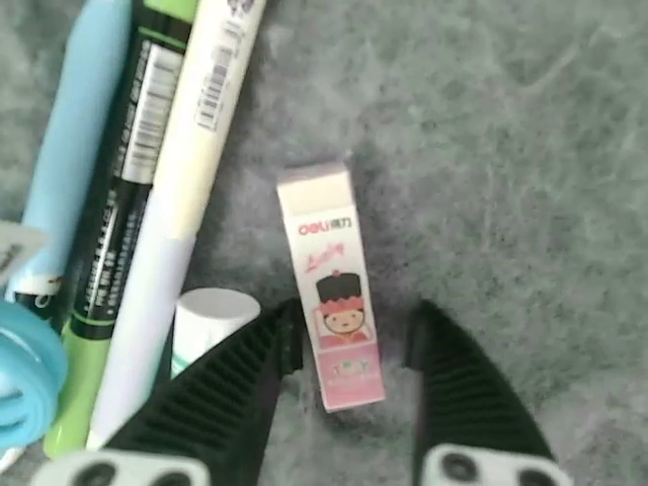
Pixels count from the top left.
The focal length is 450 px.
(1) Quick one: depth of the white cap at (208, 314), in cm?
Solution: The white cap at (208, 314) sits about 10.7 cm away.
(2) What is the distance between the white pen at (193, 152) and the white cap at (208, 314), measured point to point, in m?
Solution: ~0.037 m
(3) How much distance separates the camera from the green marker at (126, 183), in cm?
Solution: 10.0 cm or so.
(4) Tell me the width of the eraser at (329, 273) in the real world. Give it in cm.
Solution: Looks like 1.7 cm.
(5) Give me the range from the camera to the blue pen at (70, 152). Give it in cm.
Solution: It's 9.9 cm away.
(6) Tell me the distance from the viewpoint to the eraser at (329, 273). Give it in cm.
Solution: I'd estimate 10.6 cm.
